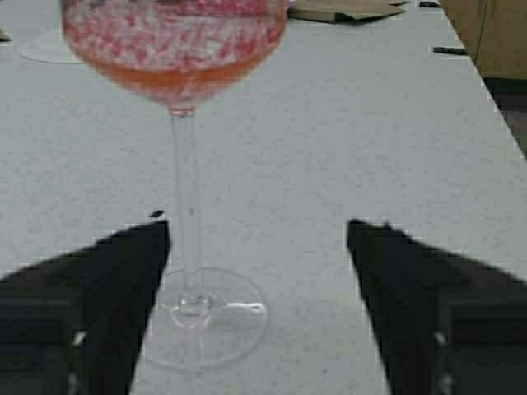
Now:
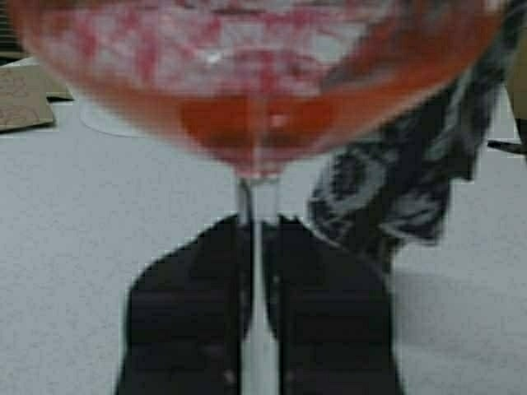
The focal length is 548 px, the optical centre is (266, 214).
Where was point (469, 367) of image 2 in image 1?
[439, 183]
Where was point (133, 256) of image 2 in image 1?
[84, 134]
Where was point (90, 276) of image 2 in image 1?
[39, 151]
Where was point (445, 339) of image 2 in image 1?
[412, 166]
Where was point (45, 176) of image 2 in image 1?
out of view
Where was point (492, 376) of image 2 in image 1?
[461, 187]
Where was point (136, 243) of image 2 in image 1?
[85, 124]
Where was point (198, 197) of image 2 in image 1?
hidden
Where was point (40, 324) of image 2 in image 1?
out of view
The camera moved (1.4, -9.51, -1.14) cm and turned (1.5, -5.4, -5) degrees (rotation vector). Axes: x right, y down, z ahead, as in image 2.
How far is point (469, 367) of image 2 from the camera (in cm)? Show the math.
Match in image 1: (439, 183)
Lens distortion: small
With the camera's turn undone = (439, 183) rotated by (-1.5, 5.4, 5) degrees = (499, 215)
Disparity in y = 215 - 367 = -152 px
Pixels from centre = 215 - 214 = 1 px
Depth = (focal length * move down - pixels from centre * move ahead) / disparity = (548 * (-9.51) - 1 * (-1.14)) / (-152) = (-5211.48 - (-1.14)) / (-152) = -5210.34 / (-152) = 34.3 cm
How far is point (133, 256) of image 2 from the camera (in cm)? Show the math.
Match in image 1: (84, 134)
Lens distortion: small
With the camera's turn undone = (84, 134) rotated by (-1.5, 5.4, 5) degrees = (147, 138)
Disparity in y = 138 - 256 = -118 px
Pixels from centre = 138 - 214 = -76 px
Depth = (focal length * move down - pixels from centre * move ahead) / disparity = (548 * (-9.51) - (-76) * (-1.14)) / (-118) = (-5211.48 - 86.64) / (-118) = -5298.12 / (-118) = 44.9 cm
